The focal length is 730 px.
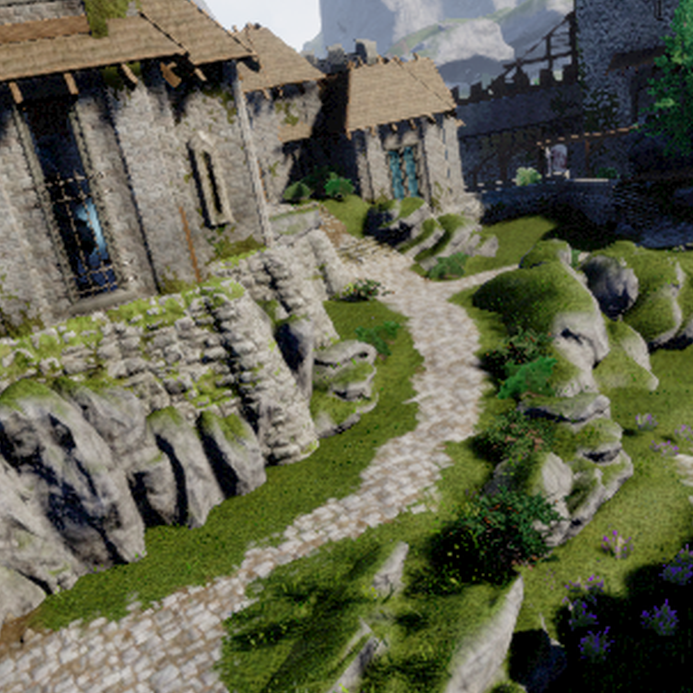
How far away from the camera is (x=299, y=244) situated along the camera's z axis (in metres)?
31.2

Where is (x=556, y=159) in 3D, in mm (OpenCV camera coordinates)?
(17290, -15339, 62214)

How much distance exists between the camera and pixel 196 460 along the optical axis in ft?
59.8

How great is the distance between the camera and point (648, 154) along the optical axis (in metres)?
45.6

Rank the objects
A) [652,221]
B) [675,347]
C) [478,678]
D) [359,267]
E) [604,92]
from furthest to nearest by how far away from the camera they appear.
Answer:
1. [604,92]
2. [652,221]
3. [359,267]
4. [675,347]
5. [478,678]

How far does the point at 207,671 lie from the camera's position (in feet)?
42.5

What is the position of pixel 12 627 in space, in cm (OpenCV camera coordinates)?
(-721, 608, 1533)

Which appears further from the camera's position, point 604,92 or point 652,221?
point 604,92

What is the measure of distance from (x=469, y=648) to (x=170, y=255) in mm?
12147

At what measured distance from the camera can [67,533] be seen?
16286 millimetres

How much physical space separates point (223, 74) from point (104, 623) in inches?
617

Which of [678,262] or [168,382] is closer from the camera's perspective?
[168,382]

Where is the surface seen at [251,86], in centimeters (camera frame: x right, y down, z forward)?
(-523, -1409, 4051)

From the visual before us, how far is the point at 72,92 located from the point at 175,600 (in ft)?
38.0

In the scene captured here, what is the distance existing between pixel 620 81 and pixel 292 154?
33.2 metres

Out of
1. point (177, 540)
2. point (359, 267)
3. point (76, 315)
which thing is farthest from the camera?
point (359, 267)

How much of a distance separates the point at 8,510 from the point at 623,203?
36429 millimetres

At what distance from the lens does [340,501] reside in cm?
1783

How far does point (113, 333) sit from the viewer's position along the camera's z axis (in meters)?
18.5

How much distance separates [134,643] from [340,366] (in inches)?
431

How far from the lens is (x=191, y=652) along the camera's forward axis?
1355 centimetres

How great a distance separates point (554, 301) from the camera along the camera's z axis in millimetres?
25714

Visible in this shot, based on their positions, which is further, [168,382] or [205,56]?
[205,56]
